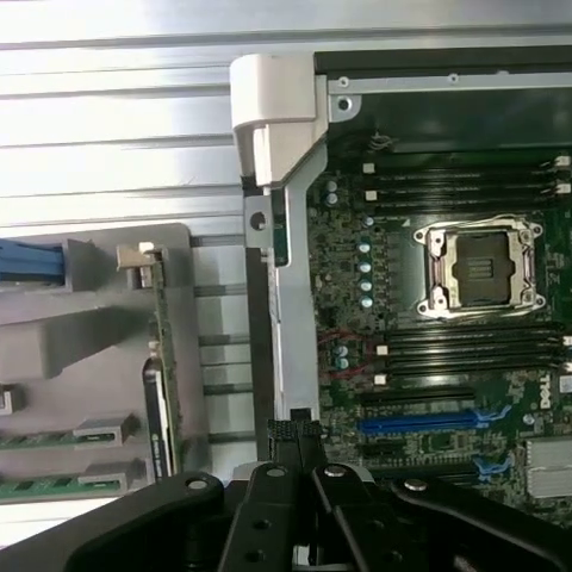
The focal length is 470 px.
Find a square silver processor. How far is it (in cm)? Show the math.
Pixel: (482, 273)
Edge pixels: (428, 268), (534, 264)
Apparent size = sqrt((534 - 428)^2 + (268 - 264)^2) = 106 px
Physical size: about 8.4 cm
Depth = focal length * physical size / apparent size = 470 * 8.4 / 106 = 37.2 cm
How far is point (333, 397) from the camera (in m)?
0.363
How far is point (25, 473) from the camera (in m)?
0.368
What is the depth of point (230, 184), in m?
0.375
